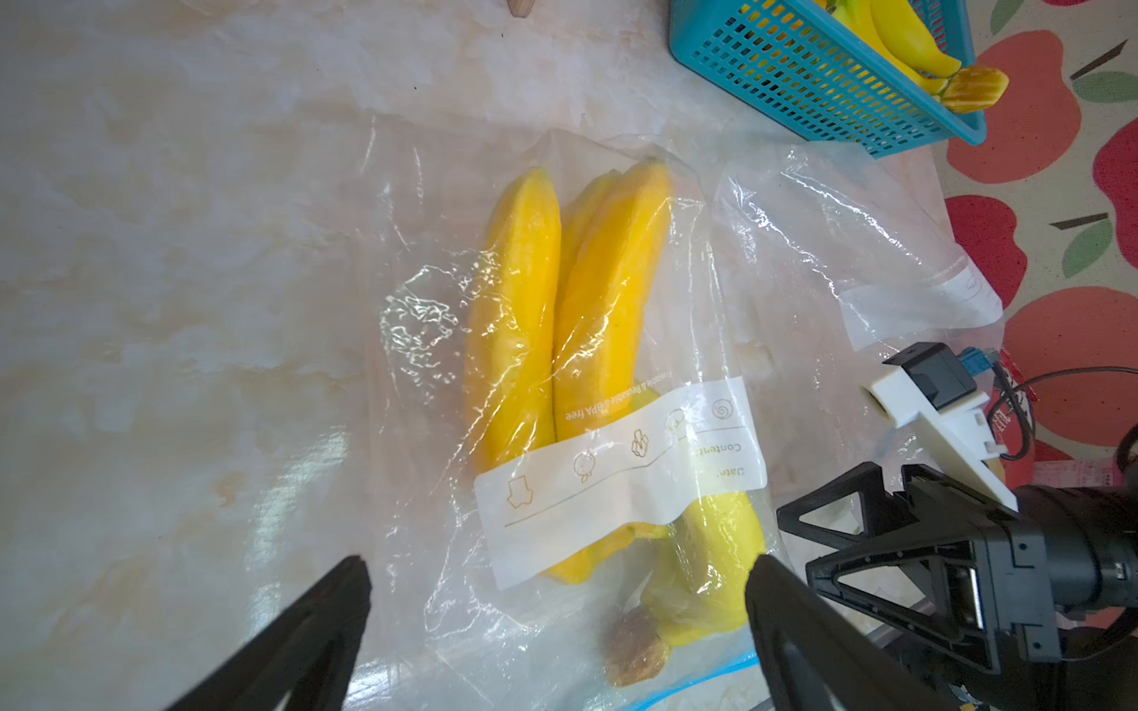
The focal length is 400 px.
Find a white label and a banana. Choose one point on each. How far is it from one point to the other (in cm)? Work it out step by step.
White label: at (630, 472), depth ≈ 16.5 cm
Banana: at (515, 282), depth ≈ 16.6 cm
Offset in the image plane ≈ 8.8 cm
Depth offset = 16.6 − 16.5 = 0.1 cm
Straight-line distance = √(offset in the image plane² + depth offset²) = √(8.8² + 0.1²) = 8.8 cm
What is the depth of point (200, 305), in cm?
19.6
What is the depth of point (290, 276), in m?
0.215
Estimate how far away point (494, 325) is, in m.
0.165
